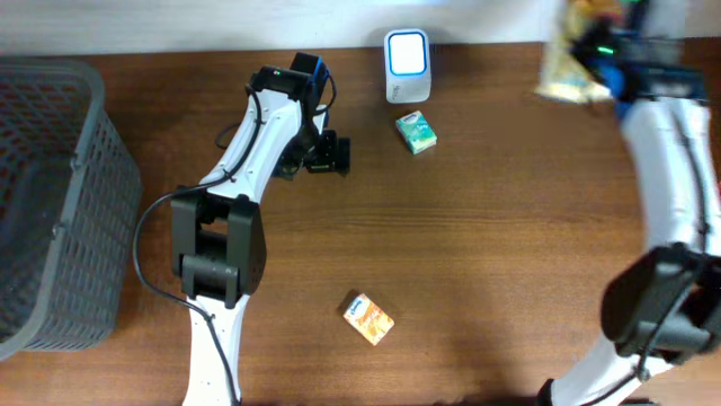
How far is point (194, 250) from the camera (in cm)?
56.6
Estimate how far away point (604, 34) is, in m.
0.705
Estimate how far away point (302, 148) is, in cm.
79.4
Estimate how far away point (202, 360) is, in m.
0.630
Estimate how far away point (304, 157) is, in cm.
81.8
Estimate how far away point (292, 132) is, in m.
0.675
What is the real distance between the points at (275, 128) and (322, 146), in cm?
22.2
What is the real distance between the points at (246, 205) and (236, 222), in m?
0.021
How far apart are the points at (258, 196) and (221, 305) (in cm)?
13.2
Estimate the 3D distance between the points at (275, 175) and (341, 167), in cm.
11.4
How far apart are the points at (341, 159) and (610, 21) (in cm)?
43.6
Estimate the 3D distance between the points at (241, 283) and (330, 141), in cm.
34.3
